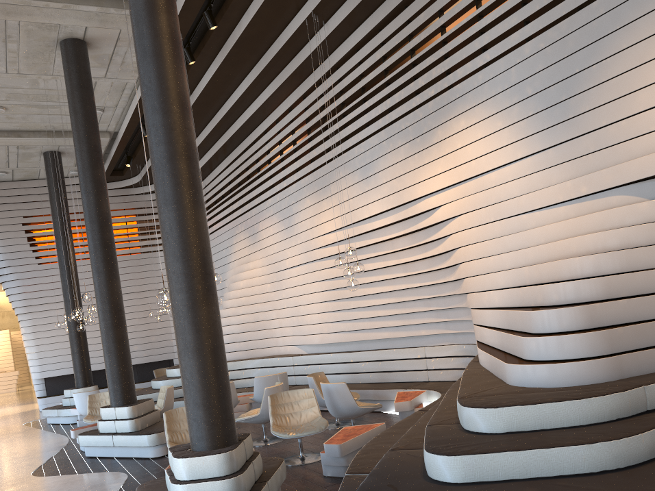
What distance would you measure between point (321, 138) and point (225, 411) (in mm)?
5986

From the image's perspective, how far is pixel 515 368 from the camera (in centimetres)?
434

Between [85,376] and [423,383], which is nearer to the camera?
[423,383]

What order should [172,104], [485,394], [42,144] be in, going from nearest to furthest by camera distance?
[485,394] < [172,104] < [42,144]

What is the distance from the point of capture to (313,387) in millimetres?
8341

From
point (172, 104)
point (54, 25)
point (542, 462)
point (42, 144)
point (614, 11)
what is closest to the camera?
point (542, 462)

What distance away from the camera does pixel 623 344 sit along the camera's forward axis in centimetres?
418

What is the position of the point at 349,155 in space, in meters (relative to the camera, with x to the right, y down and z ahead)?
(0.31, -1.30, 9.05)

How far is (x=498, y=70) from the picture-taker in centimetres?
639

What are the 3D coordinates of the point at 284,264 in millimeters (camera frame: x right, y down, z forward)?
(-803, 364, 11325)

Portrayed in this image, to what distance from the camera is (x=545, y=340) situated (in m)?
4.26

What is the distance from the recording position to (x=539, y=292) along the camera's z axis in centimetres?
493

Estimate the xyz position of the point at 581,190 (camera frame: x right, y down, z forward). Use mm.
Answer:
(2256, -484, 5509)

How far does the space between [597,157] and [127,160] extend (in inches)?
462

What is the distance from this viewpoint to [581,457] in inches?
128

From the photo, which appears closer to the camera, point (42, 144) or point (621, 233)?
point (621, 233)

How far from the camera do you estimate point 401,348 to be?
9.25 m

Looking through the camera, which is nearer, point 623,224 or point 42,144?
point 623,224

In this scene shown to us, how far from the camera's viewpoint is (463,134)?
689 cm

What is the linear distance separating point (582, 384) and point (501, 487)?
1177 millimetres

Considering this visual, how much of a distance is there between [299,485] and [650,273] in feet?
11.8

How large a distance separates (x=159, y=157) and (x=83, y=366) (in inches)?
389

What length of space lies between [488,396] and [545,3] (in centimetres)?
377
